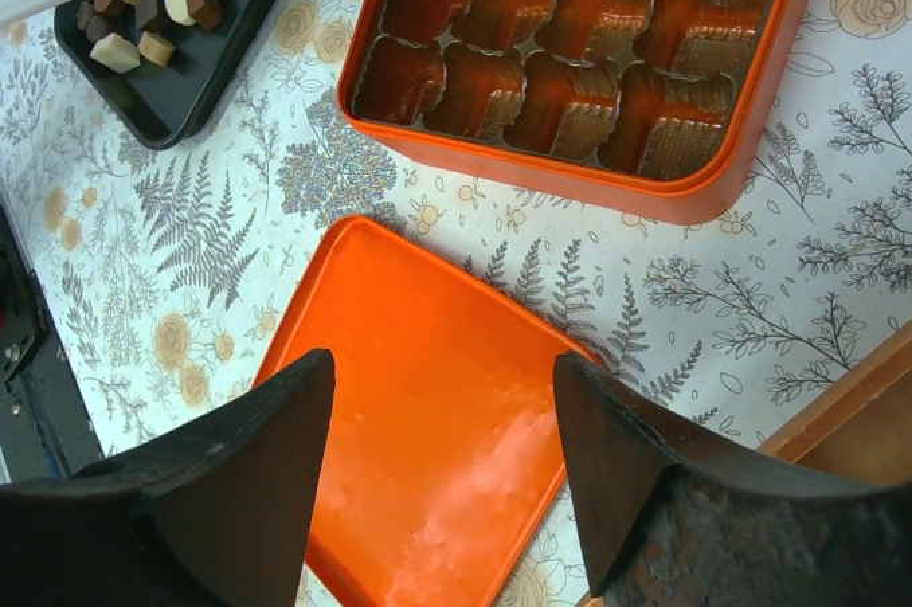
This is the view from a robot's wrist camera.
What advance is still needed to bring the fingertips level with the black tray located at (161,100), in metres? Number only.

0.32

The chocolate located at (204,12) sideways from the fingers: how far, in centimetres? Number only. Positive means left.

17

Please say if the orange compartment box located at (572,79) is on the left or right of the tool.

right

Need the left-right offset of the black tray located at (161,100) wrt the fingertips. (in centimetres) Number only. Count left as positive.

22

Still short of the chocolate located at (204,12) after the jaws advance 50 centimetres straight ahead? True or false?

False

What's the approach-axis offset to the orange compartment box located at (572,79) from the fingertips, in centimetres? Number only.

16

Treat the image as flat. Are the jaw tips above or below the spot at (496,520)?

Above

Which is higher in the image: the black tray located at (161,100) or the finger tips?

The black tray located at (161,100)

